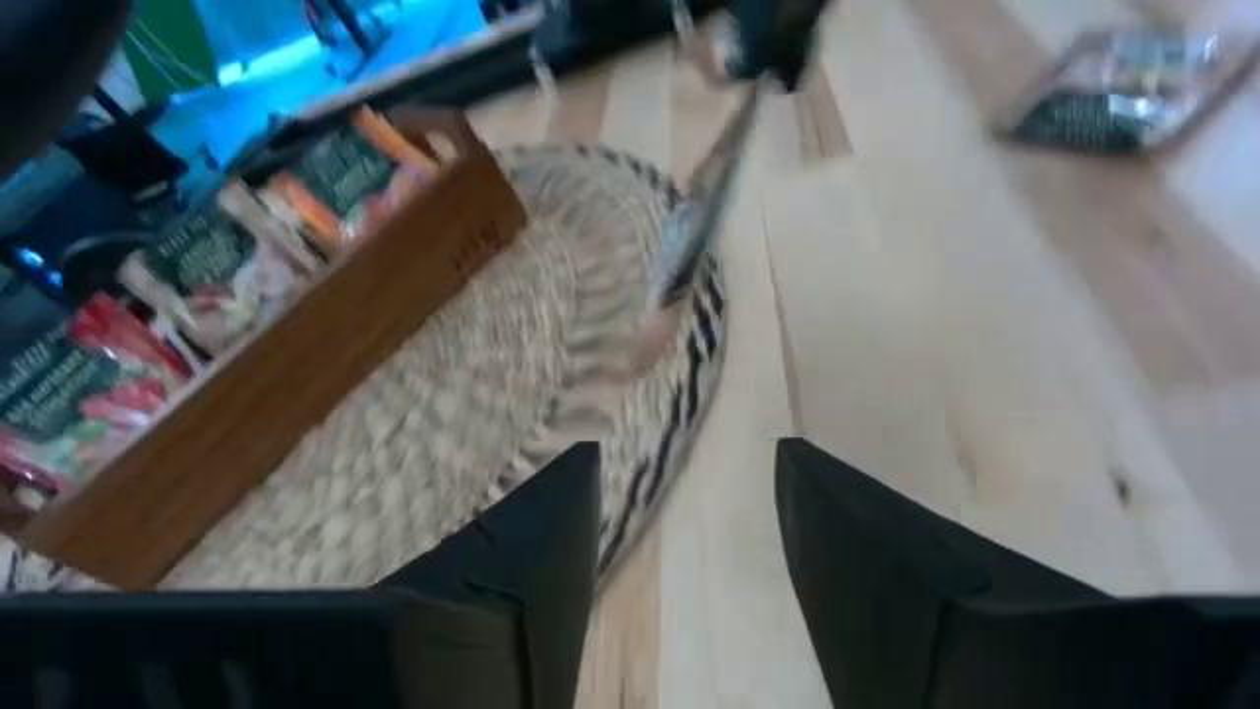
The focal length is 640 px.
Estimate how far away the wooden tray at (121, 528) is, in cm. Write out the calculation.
Physical size: about 23.6 cm
Edge pixels: (76, 566), (481, 146)
Size in the image = sqrt((481 - 76)^2 + (566 - 146)^2) = 583 px
Distance = focal length * physical size / size in the image = 640 * 23.6 / 583 = 25.9 cm
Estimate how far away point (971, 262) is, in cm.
21.9
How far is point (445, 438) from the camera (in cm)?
25.2
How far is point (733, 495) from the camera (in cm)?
19.5
